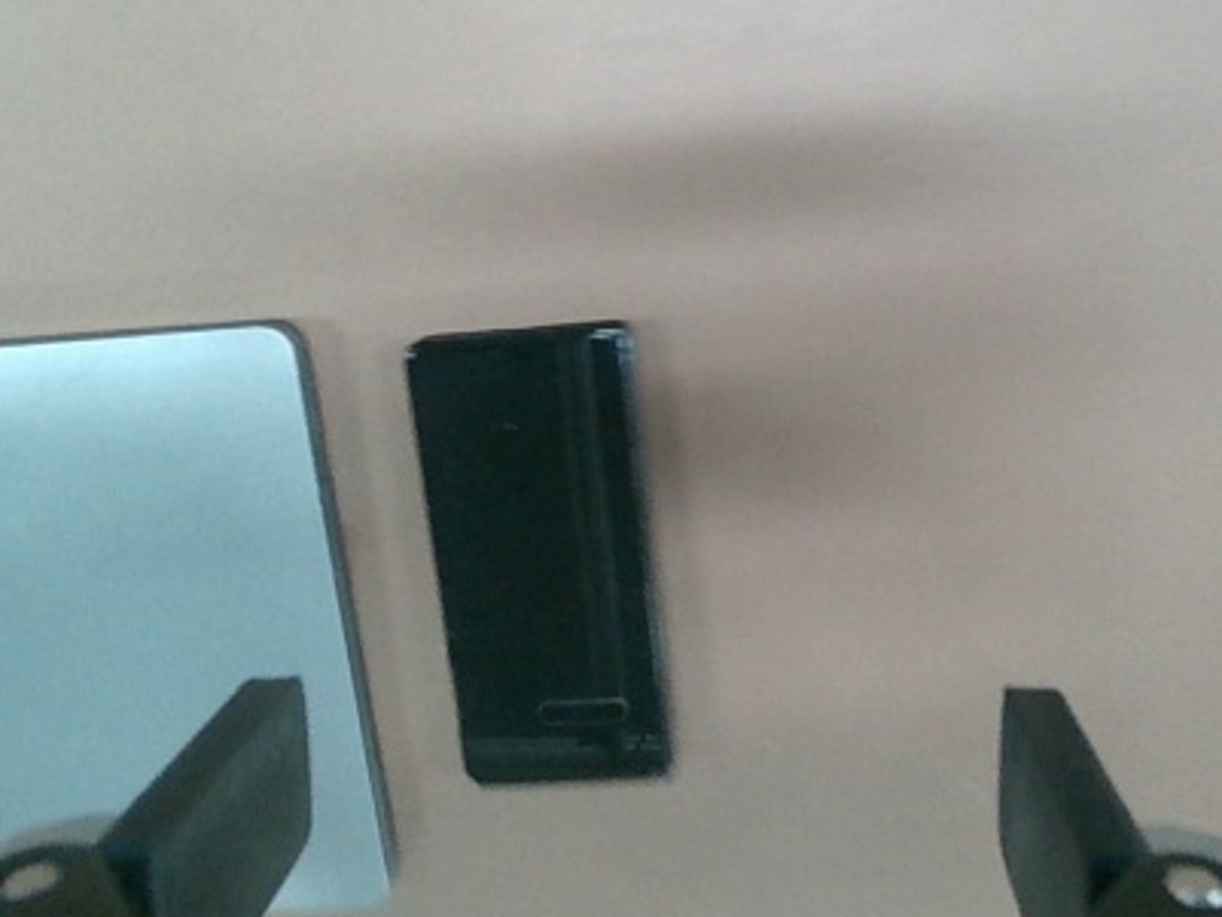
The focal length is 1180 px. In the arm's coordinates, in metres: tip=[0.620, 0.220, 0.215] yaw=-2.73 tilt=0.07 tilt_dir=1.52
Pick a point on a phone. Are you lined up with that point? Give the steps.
Phone: pixel (540, 546)
Going straight down, the gripper lands at: (726, 351)
Offset right in the image ≈ -0.061 m
Offset up in the image ≈ -0.063 m
Image right, in the arm's axes = (cos(yaw), sin(yaw)) = (cos(-2.73), sin(-2.73)) = (-0.916, -0.400)
Image up, in the arm's axes = (-sin(yaw), cos(yaw)) = (0.400, -0.916)
Move = offset right × image right + offset up × image up = -0.061 × (-0.916, -0.400) + (-0.063) × (0.400, -0.916) = (0.031, 0.082) m
Target = tip + move = (0.620, 0.220) + (0.031, 0.082) = (0.651, 0.302) m
Distance to move = √(0.031² + 0.082²) = 0.088 m
Lined up (within 0.02 m)? 0.088 ≥ 0.02, so no
